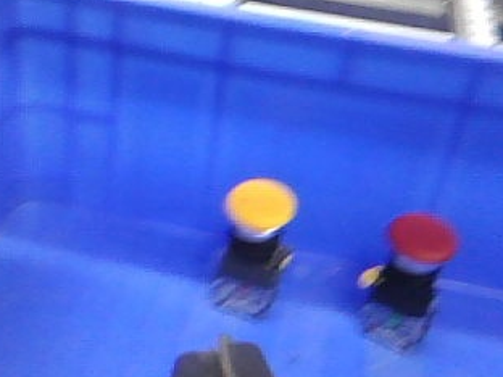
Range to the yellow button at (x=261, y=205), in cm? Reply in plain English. Looking through the camera, the yellow button at (x=261, y=205) is about 42.4 centimeters away.
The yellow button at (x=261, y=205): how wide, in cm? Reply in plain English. The yellow button at (x=261, y=205) is approximately 3.7 centimeters in width.
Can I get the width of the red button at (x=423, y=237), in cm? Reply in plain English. In reality, the red button at (x=423, y=237) is 3.5 centimeters wide.
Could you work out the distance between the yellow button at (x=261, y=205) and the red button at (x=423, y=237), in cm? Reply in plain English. In the real scene, the yellow button at (x=261, y=205) and the red button at (x=423, y=237) are separated by 8.6 centimeters, point to point.
